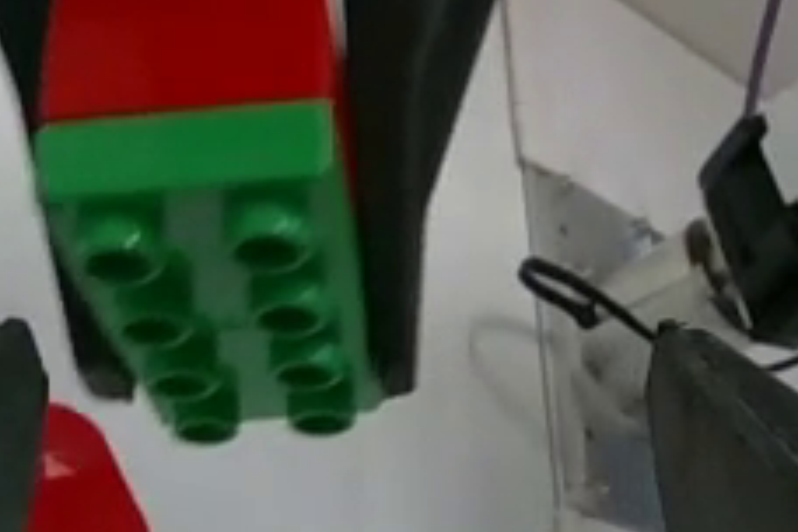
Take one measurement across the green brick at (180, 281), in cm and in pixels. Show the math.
Physical span: about 3.1 cm
Opposite edges: (84, 295), (355, 256)
Span in the image = sqrt((355 - 84)^2 + (295 - 256)^2) = 274 px
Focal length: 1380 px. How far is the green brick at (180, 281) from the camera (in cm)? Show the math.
Distance = focal length * physical span / span in the image = 1380 * 3.1 / 274 = 15.6 cm
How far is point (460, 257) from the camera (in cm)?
65.3
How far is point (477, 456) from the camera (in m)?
0.588
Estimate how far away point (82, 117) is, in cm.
14.9
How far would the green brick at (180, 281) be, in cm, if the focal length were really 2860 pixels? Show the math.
Distance = focal length * physical span / span in the image = 2860 * 3.1 / 274 = 32.4 cm
